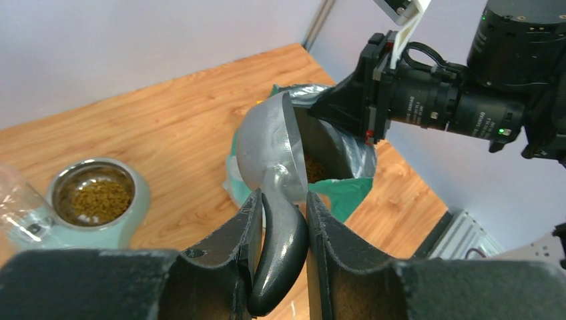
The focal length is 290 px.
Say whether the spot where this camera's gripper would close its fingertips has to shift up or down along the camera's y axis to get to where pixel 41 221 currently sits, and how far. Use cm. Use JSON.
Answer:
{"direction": "down", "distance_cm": 7.3}

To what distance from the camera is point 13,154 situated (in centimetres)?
51.5

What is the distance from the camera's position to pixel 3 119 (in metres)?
0.517

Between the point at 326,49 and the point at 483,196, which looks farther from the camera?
the point at 326,49

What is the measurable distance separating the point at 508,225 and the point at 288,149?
88.1cm

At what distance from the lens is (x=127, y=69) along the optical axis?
606mm

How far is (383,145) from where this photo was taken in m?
0.872

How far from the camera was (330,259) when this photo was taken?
2.83 inches

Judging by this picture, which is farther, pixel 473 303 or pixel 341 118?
pixel 341 118

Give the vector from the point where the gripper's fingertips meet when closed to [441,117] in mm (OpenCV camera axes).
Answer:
(142, -58, 113)

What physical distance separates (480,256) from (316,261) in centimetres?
89.9

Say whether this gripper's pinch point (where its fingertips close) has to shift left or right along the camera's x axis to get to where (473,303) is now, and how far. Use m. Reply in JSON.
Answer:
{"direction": "right", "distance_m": 0.022}

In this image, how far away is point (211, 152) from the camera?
657 mm

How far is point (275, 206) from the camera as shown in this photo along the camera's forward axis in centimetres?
13.1

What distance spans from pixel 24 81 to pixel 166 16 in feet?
0.883

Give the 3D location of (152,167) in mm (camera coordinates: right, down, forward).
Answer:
(-281, 9, 594)

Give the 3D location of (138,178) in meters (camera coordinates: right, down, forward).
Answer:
(-0.274, 0.029, 0.525)

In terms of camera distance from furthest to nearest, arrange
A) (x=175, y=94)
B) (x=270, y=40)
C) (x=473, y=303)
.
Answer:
(x=270, y=40)
(x=175, y=94)
(x=473, y=303)

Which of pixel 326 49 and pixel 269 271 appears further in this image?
pixel 326 49

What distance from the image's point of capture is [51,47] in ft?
1.545

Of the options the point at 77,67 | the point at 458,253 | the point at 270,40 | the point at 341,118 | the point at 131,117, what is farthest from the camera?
the point at 270,40

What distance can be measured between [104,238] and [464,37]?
84.3 centimetres

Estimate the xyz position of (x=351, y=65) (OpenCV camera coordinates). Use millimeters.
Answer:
(202, -312, 919)

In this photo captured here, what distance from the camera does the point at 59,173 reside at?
1.563ft

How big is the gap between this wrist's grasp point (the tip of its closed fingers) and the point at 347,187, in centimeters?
16.1

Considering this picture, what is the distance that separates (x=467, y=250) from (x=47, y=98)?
41.15 inches

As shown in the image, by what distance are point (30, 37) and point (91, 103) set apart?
0.613 ft
